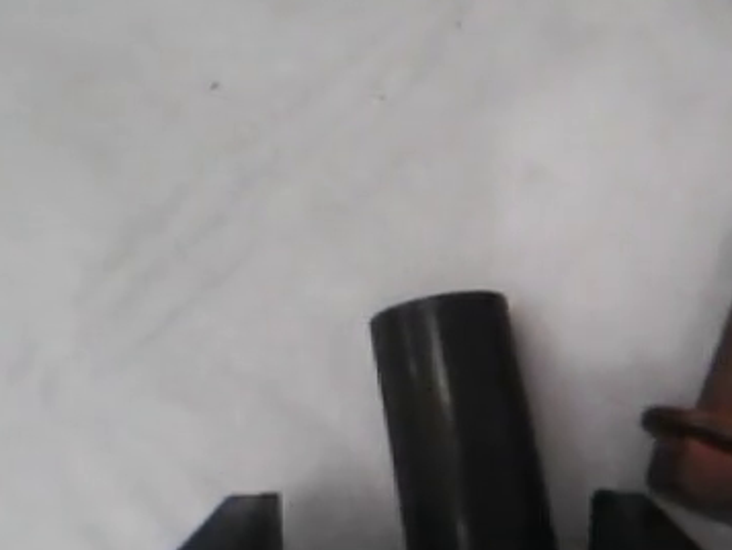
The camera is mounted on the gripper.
Report the depth value at the spot at (85,183). 14.2 cm
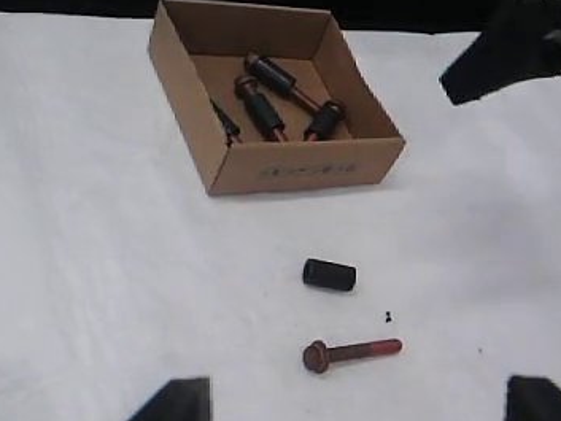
Report the depth value at the spot at (401,140). 57.6 cm
